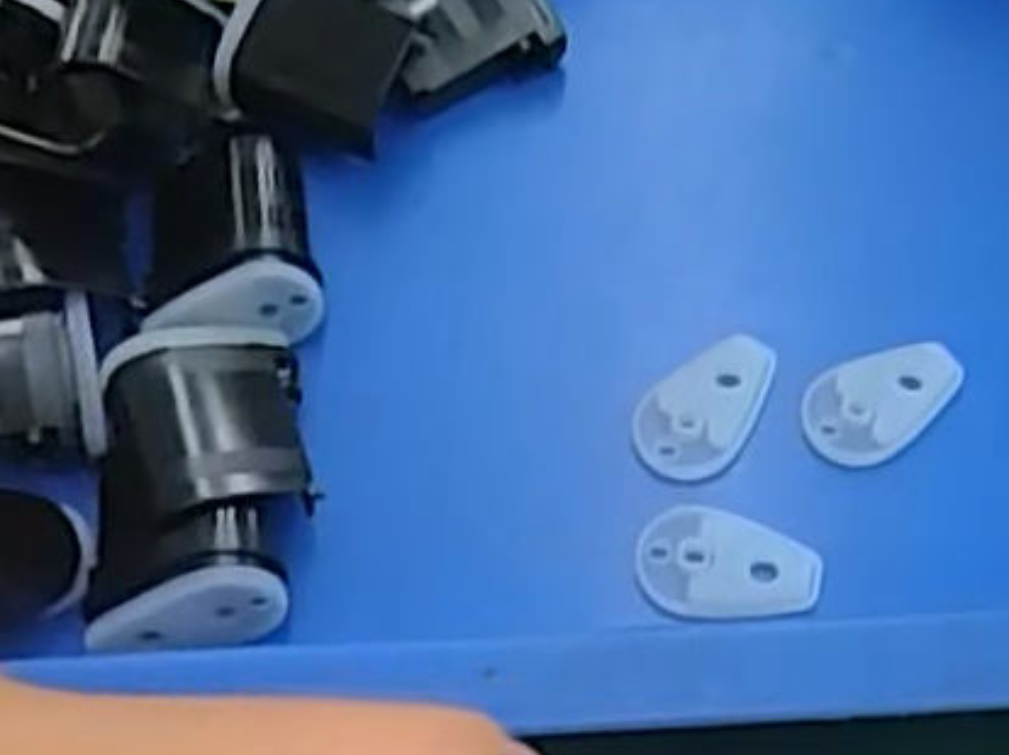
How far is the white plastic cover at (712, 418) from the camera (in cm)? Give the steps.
Edge pixels: (753, 337), (659, 478)
Real span ≈ 3.5 cm
Span in pixels = sqrt((753 - 659)^2 + (478 - 337)^2) = 169 px
Focal length ≈ 1480 px
Depth = focal length * real span / span in pixels = 1480 * 3.5 / 169 = 30.7 cm
